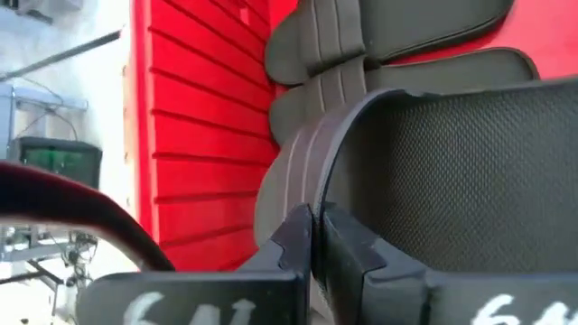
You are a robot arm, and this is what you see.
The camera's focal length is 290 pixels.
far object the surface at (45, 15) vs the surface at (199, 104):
The surface at (45, 15).
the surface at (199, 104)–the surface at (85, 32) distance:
298.3 cm.
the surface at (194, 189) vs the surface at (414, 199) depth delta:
9.9 cm.
